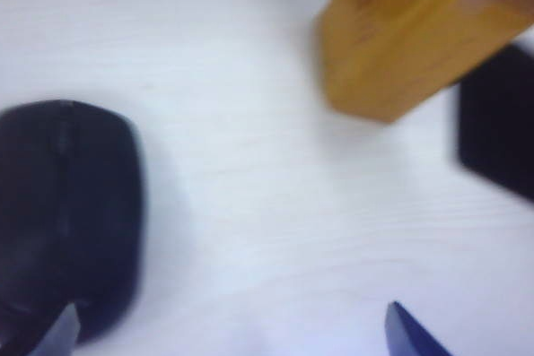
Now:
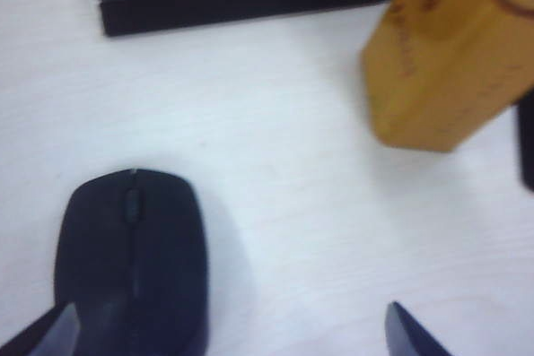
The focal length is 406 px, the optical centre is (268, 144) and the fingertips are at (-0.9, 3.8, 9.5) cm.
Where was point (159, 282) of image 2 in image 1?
[90, 221]
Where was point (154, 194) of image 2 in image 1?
[90, 129]
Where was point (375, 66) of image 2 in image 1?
[332, 31]
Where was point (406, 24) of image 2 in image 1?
out of view
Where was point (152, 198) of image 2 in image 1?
[86, 133]
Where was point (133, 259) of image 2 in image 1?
[62, 195]
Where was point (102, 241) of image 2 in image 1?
[28, 173]
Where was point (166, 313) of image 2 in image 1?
[96, 254]
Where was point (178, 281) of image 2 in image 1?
[112, 222]
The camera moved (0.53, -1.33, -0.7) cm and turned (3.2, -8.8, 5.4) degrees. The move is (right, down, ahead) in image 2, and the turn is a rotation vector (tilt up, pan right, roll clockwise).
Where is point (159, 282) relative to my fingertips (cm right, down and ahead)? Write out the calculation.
Same point in image 1: (90, 221)
Lens distortion: small
Corrected for the turn = (90, 221) rotated by (-3.2, 8.8, -5.4) degrees = (167, 253)
Parallax in y = 253 - 282 = -29 px
Pixels from centre = 253 - 144 = 109 px
Depth = (focal length * move down - pixels from centre * move ahead) / parallax = (406 * (-1.33) - 109 * (-0.7)) / (-29) = (-539.98 - (-76.3)) / (-29) = -463.68 / (-29) = 16.0 cm
Right of the camera = (x - centre x) * depth / focal length = (159 - 268) * 16.0 / 406 = -4.3 cm
Down from the camera = (y - centre y) * depth / focal length = (282 - 144) * 16.0 / 406 = 5.4 cm
From the fingertips = (right, down, depth) - fingertips = (-4.3, 5.4, 16.0) - (-0.9, 3.8, 9.5) = (-3.4, 1.6, 6.5) cm
If I closed now, would that point be between the fingertips? no
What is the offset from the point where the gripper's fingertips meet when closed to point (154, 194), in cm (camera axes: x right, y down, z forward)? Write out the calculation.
Same point in image 1: (90, 129)
Lens distortion: small
Corrected for the turn = (90, 129) rotated by (-3.2, 8.8, -5.4) degrees = (160, 165)
Parallax in y = 165 - 194 = -29 px
Pixels from centre = 165 - 144 = 21 px
Depth = (focal length * move down - pixels from centre * move ahead) / parallax = (406 * (-1.33) - 21 * (-0.7)) / (-29) = (-539.98 - (-14.7)) / (-29) = -525.28 / (-29) = 18.1 cm
Right of the camera = (x - centre x) * depth / focal length = (154 - 268) * 18.1 / 406 = -5.1 cm
Down from the camera = (y - centre y) * depth / focal length = (194 - 144) * 18.1 / 406 = 2.2 cm
From the fingertips = (right, down, depth) - fingertips = (-5.1, 2.2, 18.1) - (-0.9, 3.8, 9.5) = (-4.2, -1.6, 8.6) cm
If I closed now, would that point be between the fingertips? no
